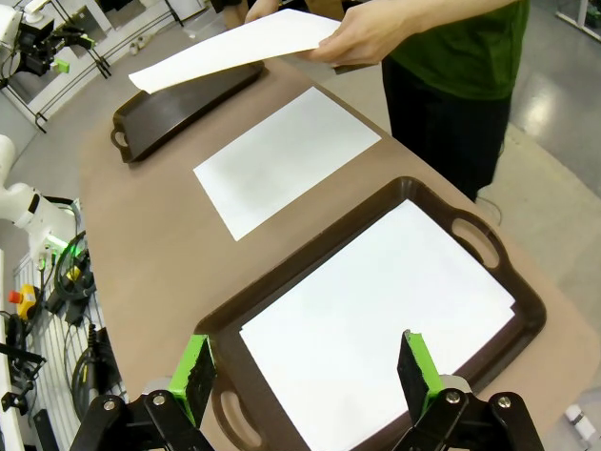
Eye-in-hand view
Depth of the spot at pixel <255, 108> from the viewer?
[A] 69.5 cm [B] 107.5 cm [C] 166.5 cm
A
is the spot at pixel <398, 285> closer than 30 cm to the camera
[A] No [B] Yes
A
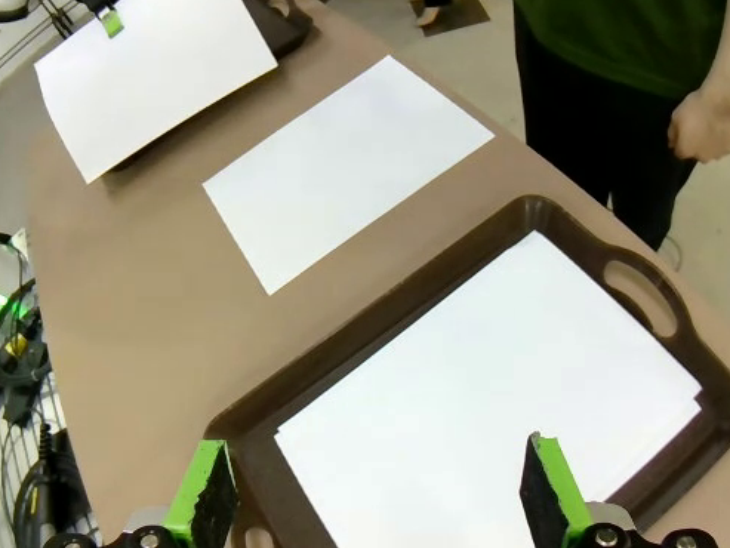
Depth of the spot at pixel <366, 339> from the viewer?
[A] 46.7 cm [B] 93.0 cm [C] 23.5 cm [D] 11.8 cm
A
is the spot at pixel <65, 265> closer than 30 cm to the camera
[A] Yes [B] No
B
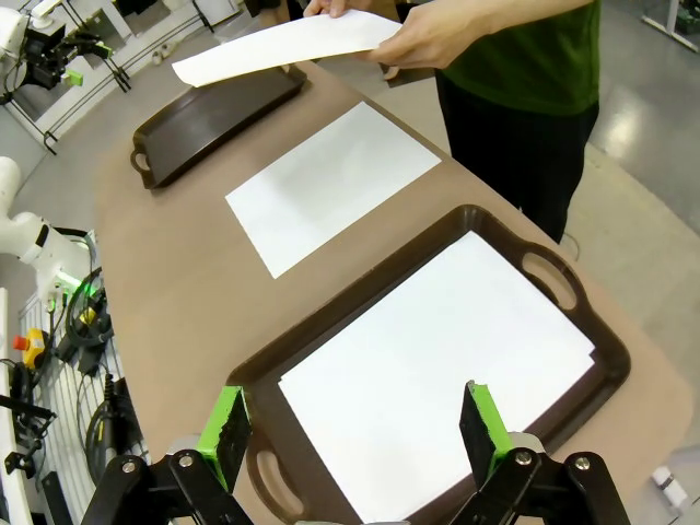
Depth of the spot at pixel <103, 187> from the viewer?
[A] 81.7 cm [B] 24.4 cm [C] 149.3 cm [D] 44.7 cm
A
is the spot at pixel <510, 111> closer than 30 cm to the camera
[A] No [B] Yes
A
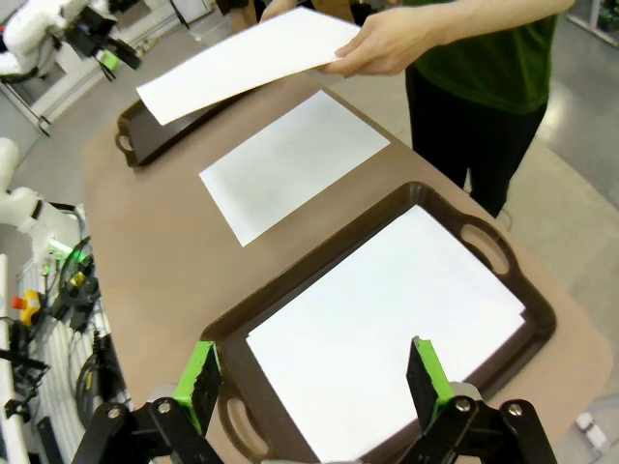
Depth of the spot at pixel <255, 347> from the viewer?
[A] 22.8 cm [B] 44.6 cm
B
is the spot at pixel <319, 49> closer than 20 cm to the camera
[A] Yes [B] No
B
